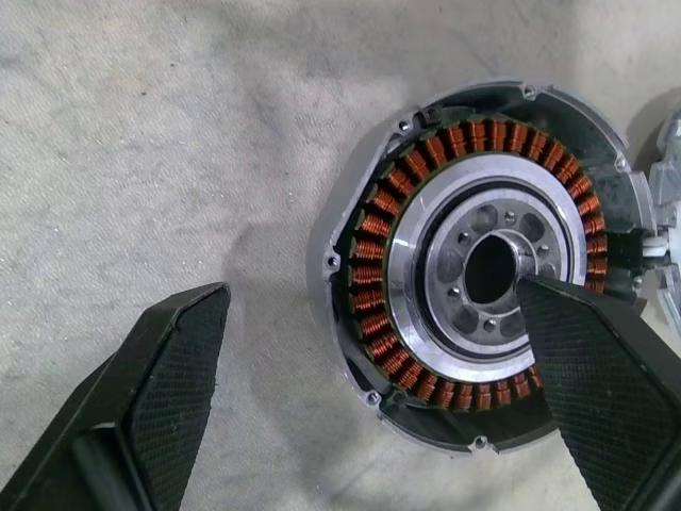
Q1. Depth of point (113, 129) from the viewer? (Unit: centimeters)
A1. Around 10.0 cm.

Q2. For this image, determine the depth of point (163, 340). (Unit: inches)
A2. It's roughly 2.7 in from the lens.

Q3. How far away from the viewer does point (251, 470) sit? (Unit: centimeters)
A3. That's 12.2 cm.

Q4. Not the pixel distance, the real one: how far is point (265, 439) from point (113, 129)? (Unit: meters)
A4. Roughly 0.094 m in a straight line.

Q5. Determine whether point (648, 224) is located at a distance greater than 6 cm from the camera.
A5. Yes.

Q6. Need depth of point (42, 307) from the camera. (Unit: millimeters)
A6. It's 99 mm away.

